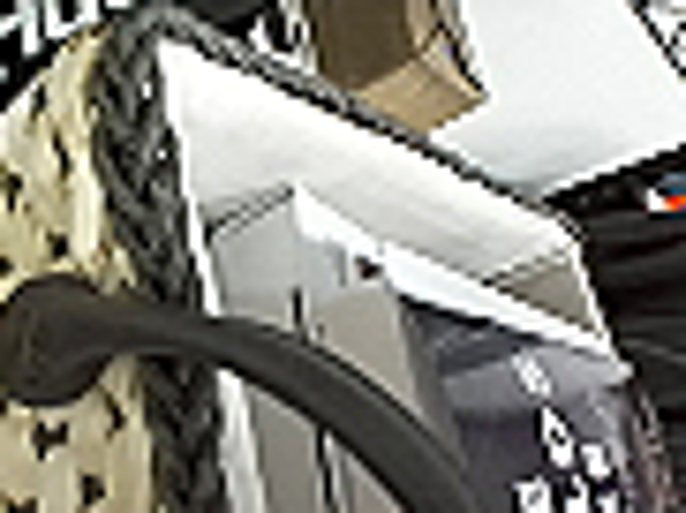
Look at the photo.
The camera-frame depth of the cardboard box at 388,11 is 64 centimeters.
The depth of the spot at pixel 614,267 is 148 centimeters.
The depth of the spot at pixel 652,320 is 141 centimeters.
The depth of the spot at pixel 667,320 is 139 centimeters.
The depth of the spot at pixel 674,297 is 140 centimeters.
